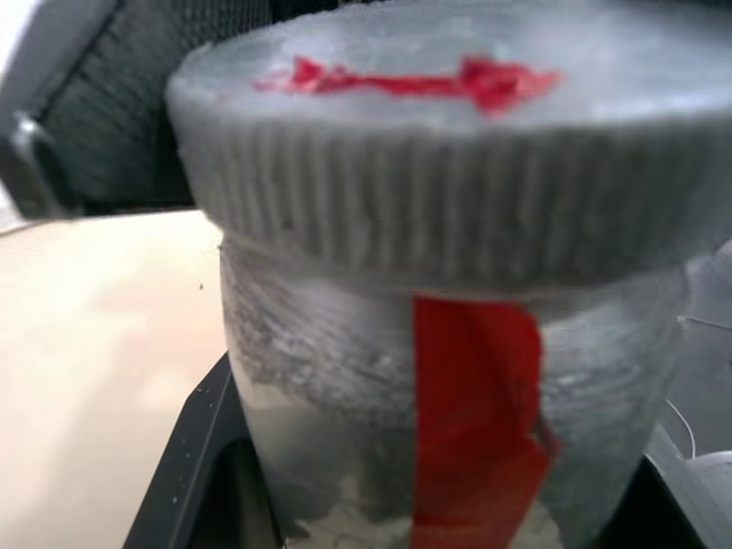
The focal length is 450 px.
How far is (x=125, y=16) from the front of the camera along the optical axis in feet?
0.16

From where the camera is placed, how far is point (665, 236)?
0.05 m

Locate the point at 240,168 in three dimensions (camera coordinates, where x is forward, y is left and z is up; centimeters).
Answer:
(5.2, 1.5, 1.2)

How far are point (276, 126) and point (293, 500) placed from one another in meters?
0.05

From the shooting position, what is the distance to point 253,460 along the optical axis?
6.2 centimetres

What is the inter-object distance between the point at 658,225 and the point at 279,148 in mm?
43

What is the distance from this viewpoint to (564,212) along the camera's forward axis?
4.9 centimetres

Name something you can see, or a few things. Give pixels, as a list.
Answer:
- jar (458, 423)

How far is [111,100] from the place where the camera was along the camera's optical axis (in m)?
0.05

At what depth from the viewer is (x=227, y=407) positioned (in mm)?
65

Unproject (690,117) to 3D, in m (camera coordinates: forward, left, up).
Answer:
(0.046, -0.033, 0.016)

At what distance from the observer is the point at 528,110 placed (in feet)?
0.16

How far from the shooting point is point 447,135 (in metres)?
0.05

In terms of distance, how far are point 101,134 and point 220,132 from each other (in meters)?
0.01

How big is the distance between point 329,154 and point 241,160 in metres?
0.01
